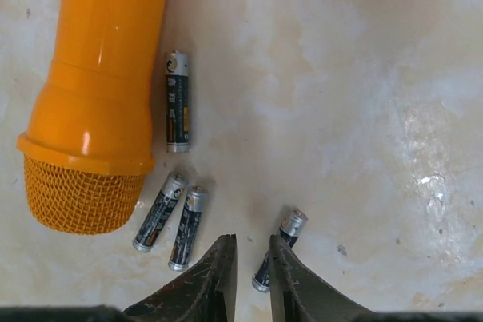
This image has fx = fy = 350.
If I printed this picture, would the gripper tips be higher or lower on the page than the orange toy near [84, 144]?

lower

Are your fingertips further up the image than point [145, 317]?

yes

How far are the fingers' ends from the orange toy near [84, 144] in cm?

roughly 7.5 cm

